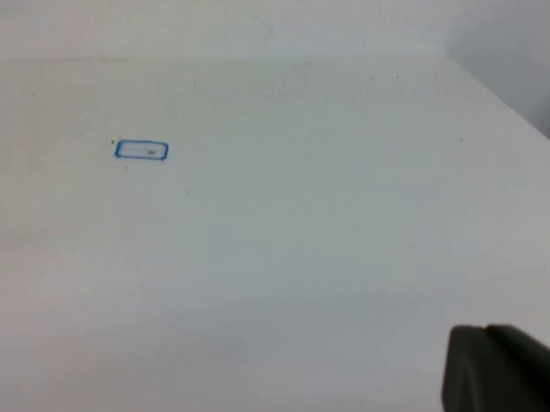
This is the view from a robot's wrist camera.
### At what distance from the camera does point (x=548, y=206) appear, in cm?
about 40.1 centimeters

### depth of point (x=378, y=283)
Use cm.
about 32.1 centimeters

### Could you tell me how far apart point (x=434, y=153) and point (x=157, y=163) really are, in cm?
about 22.2 centimeters

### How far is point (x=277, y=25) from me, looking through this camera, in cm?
about 53.2 centimeters

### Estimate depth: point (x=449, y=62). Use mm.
about 581 millimeters

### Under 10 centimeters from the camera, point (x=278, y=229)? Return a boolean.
false

